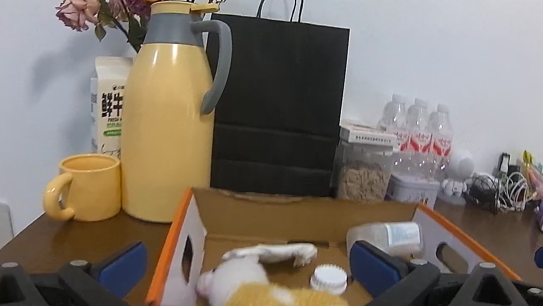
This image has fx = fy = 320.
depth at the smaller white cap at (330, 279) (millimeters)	315
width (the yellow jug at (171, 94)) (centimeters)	13
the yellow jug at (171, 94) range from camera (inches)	16
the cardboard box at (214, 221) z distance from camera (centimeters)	41
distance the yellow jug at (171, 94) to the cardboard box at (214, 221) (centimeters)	18
